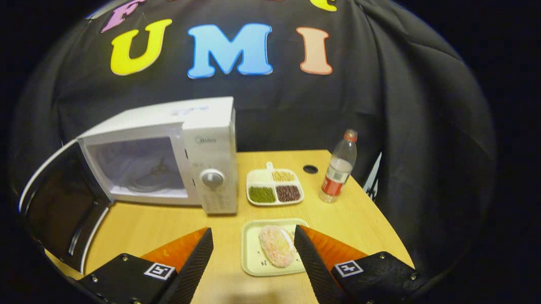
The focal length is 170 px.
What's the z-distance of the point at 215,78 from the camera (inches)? About 21.8 in.
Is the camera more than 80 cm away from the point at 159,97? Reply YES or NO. NO
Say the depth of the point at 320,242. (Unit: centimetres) Maybe 10.6 cm.
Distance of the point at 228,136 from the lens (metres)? Its depth is about 0.251 m.
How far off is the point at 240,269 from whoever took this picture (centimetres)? It's about 22.6 cm away.
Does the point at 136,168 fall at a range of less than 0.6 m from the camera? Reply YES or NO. YES
